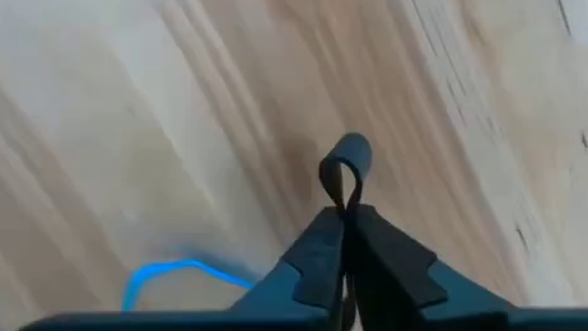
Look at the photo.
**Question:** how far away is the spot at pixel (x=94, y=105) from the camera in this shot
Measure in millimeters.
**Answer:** 122

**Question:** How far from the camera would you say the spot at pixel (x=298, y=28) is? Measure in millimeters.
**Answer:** 111

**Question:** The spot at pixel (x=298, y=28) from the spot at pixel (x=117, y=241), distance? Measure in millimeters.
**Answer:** 87

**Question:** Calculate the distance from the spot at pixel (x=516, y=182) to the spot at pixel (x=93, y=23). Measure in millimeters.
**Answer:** 129

